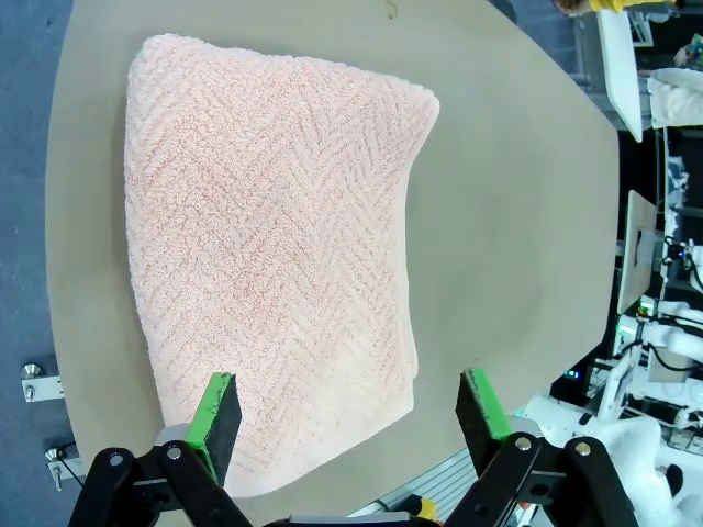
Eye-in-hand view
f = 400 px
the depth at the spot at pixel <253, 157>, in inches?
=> 7.6
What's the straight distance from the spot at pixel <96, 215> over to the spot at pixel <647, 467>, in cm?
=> 109.8
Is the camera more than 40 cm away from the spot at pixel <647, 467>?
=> Yes
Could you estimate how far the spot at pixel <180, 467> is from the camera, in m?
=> 0.080
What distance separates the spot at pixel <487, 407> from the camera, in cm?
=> 11.2
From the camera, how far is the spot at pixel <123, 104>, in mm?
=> 192
